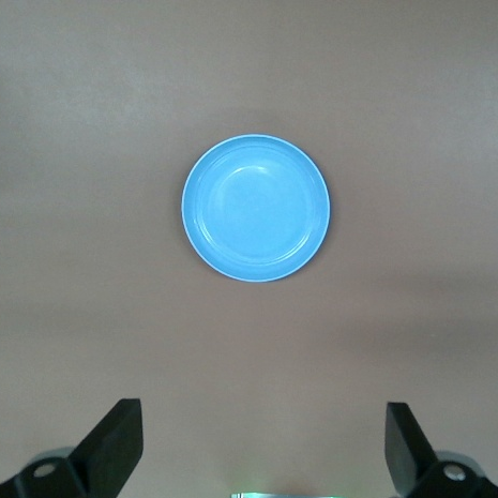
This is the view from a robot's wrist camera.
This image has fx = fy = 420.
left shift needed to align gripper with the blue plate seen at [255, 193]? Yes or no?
Yes

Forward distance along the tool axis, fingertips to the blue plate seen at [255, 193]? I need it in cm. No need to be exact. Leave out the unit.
42

